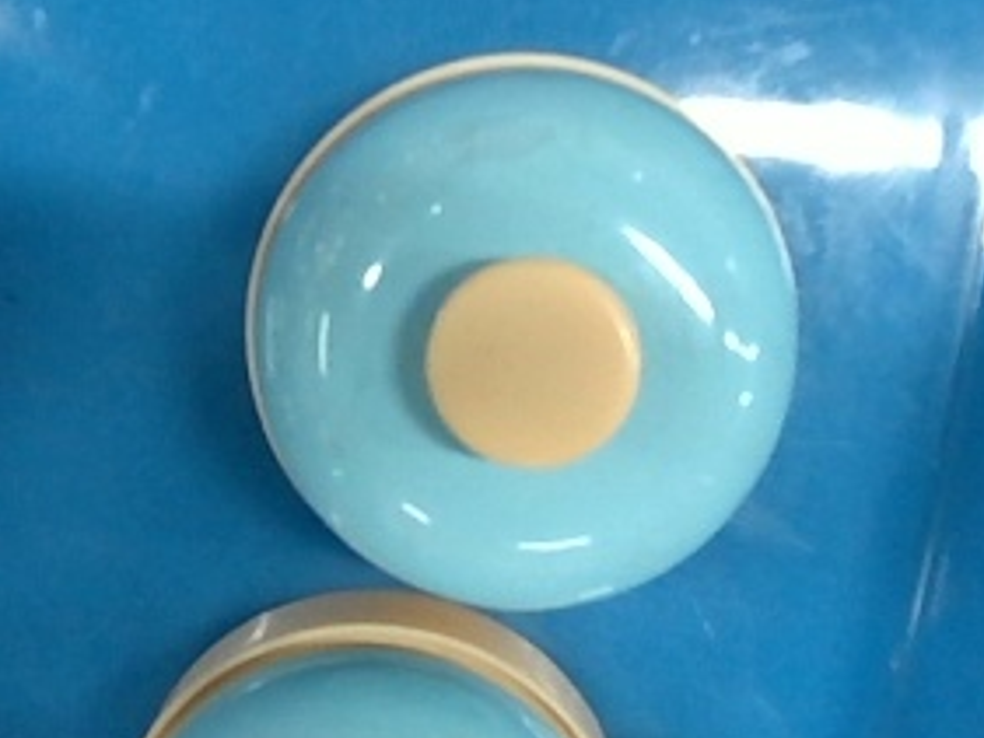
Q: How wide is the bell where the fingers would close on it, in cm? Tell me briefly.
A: Edge to edge, the bell spans 5.8 centimeters.
